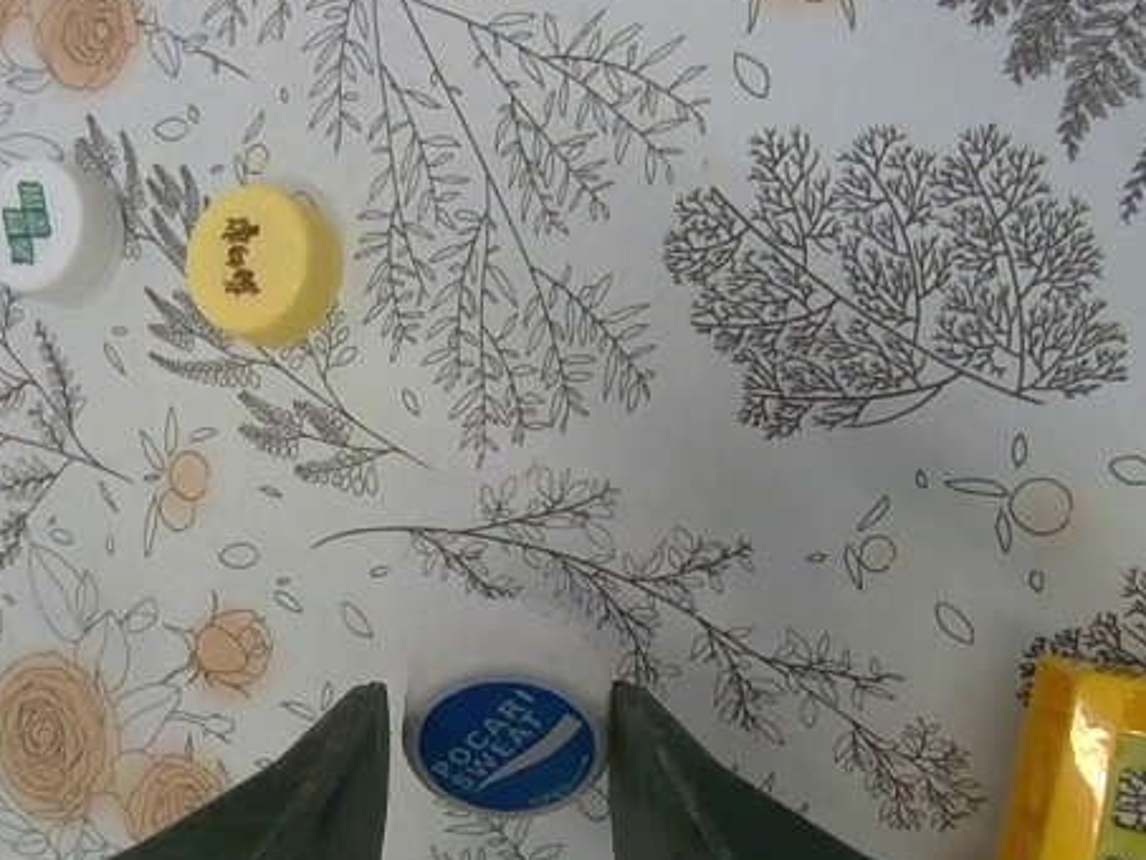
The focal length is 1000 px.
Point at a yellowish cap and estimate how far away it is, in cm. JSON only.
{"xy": [264, 251], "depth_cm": 19.3}
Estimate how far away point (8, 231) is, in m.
0.214
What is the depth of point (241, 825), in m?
0.092
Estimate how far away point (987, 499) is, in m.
0.159
